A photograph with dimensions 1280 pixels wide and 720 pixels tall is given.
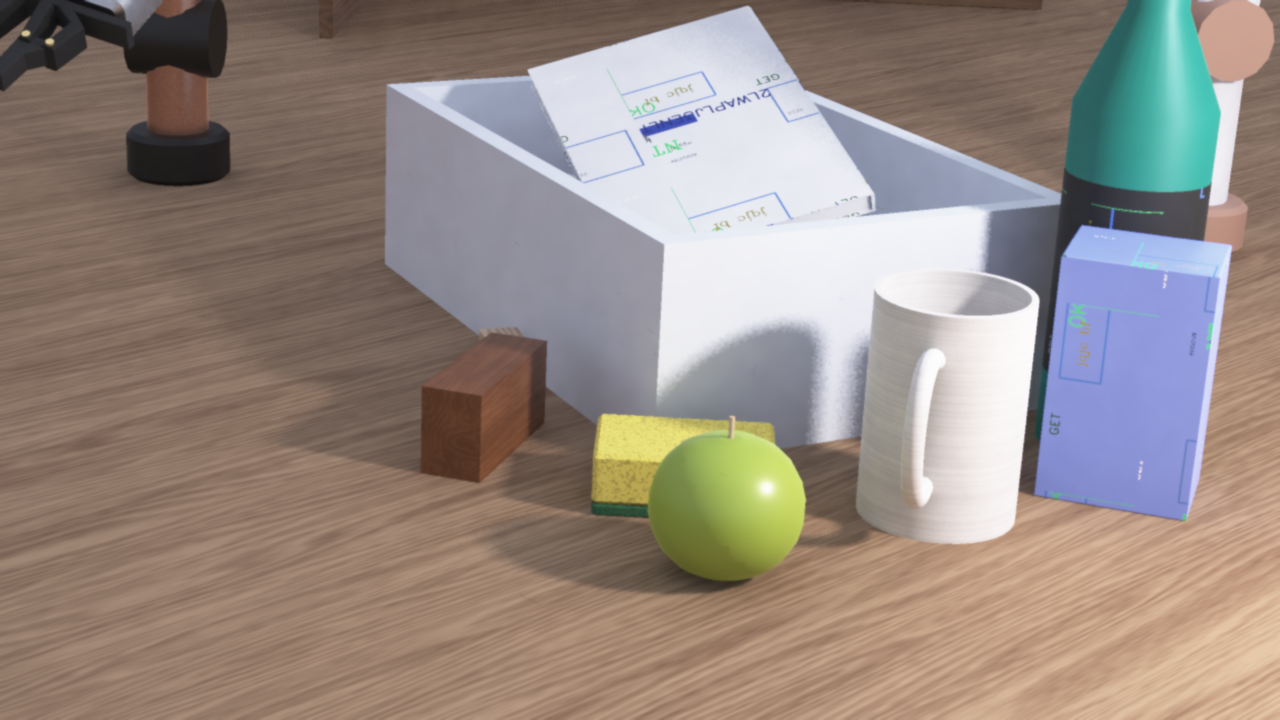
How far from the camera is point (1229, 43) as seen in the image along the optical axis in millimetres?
1507

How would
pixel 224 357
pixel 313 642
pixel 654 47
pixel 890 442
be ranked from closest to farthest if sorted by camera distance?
1. pixel 313 642
2. pixel 890 442
3. pixel 224 357
4. pixel 654 47

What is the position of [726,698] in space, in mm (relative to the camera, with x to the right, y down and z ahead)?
(35, 139, 902)

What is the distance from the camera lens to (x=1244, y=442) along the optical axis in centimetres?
121.0

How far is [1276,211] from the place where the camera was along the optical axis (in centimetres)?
168.6

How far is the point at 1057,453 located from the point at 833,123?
363mm

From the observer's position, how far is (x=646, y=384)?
113.0 cm

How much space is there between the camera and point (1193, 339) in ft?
3.512

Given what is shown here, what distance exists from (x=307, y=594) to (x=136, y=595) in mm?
74

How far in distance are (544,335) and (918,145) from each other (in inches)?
10.35

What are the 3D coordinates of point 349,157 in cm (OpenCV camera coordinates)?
(-22.6, -15.7, 171.1)

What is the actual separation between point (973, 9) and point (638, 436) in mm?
1494

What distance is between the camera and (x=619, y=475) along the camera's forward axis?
1.065m

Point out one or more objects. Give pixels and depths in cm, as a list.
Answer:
- mug (945, 404): 103.7 cm
- book (700, 130): 129.4 cm

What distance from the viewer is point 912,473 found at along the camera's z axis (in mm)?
1015

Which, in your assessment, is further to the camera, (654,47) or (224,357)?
(654,47)

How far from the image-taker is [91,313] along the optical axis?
1.327 metres

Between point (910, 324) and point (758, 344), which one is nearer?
point (910, 324)
